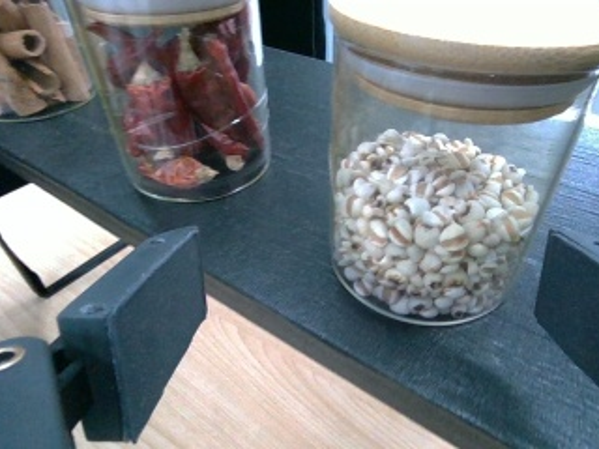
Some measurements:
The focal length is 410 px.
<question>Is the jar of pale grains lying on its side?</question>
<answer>No, it is upright.</answer>
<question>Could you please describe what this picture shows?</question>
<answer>The picture shows three glass jars of dried ingredients, including red chillies and pale grains, on a dark shelf above a light wooden surface, with dark gripper jaws in the foreground.</answer>
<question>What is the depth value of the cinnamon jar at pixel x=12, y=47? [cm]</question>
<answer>22.1</answer>
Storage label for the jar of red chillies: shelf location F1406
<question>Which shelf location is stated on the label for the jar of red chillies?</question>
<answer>F1406</answer>
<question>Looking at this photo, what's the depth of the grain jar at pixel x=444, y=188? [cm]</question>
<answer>9.9</answer>
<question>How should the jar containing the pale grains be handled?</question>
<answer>It should be gripped gently but securely around its body and kept upright, as it appears to be made of glass.</answer>
